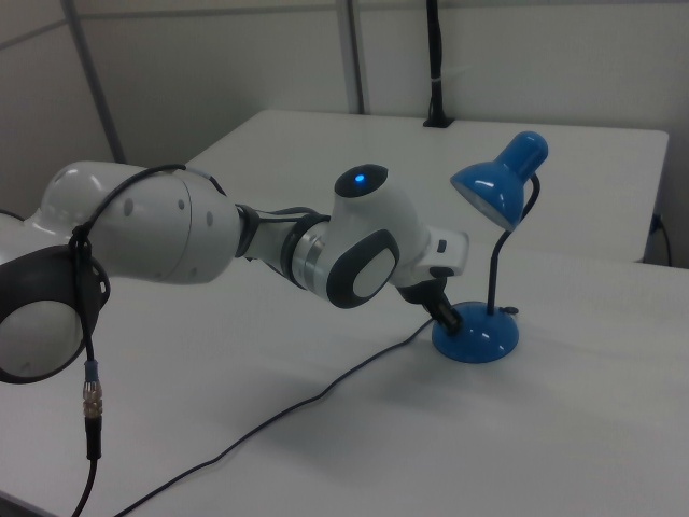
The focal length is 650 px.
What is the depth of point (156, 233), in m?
0.594
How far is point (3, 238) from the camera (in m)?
0.541
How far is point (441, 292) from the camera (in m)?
0.934
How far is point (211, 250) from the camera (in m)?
0.633
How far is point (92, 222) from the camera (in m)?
0.561
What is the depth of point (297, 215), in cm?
86.4
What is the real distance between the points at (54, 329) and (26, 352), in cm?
2.6
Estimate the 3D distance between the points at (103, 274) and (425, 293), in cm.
48.3
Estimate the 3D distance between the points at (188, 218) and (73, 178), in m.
0.106
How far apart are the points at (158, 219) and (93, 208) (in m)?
0.058
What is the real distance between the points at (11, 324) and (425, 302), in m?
0.577
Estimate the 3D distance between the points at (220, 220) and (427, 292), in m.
0.381
